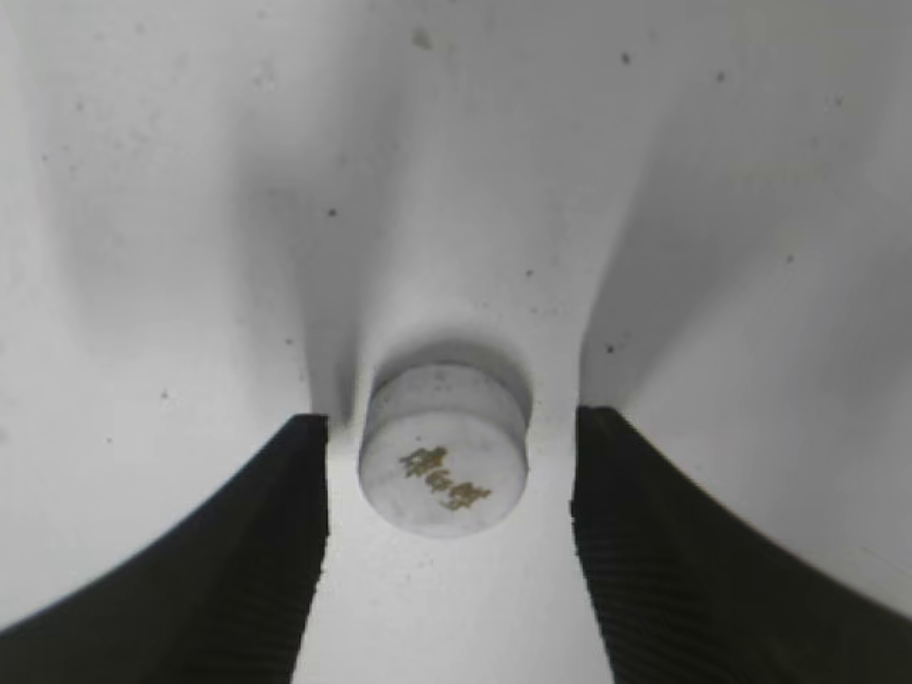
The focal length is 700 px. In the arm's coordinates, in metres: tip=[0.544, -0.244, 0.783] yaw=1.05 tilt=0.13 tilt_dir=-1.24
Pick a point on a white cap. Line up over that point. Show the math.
White cap: at (443, 449)
Going straight down, the gripper lands at: (452, 462)
Gap right in the picture ≈ -0.002 m
Gap up in the picture ≈ 0.005 m
Picture right, in the arm's axes = (cos(yaw), sin(yaw)) = (cos(1.05), sin(1.05)) = (0.498, 0.867)
Picture up, in the arm's axes = (-sin(yaw), cos(yaw)) = (-0.867, 0.498)
Move = gap right · picture right + gap up · picture up = -0.002 · (0.498, 0.867) + 0.005 · (-0.867, 0.498) = (-0.005, 0.001) m
Target = tip + move = (0.544, -0.244) + (-0.005, 0.001) = (0.539, -0.243) m
Length of the move = √((-0.005)² + 0.001²) = 0.005 m
Lined up before moving (within 0.02 m)? 0.005 < 0.02, so yes
